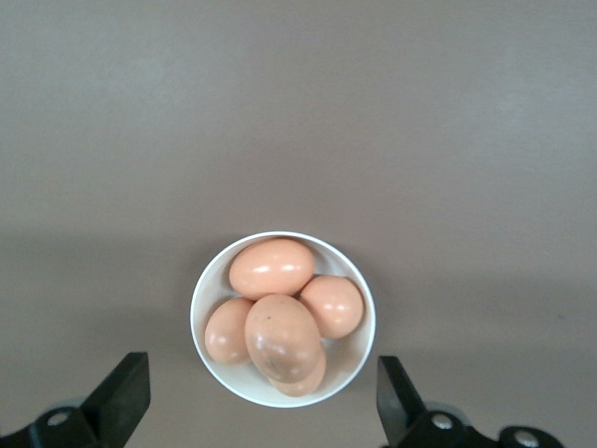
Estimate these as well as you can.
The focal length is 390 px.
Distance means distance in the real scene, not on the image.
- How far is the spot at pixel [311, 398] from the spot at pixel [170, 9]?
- ~28.6cm
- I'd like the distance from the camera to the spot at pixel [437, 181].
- ~27.8cm
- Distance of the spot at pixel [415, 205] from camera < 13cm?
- No
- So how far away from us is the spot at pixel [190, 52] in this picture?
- ~27.5cm
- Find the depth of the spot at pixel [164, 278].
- ~30.0cm
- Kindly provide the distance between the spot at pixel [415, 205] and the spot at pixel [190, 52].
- ~19.5cm
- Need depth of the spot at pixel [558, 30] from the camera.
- ~26.0cm
